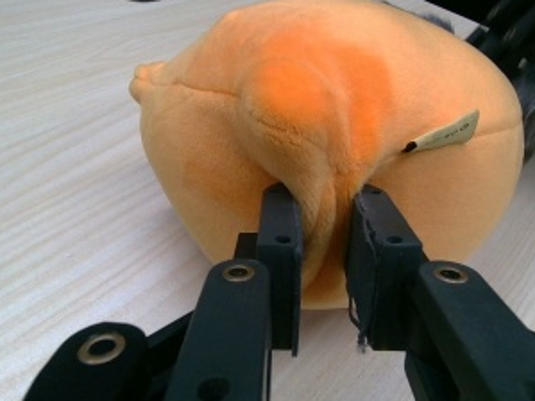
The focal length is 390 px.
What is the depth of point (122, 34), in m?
0.300
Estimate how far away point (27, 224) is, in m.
0.174
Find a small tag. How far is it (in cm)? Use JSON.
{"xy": [453, 135], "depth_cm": 9.5}
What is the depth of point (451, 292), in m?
0.063
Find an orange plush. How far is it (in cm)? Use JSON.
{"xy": [294, 101], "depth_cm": 8.2}
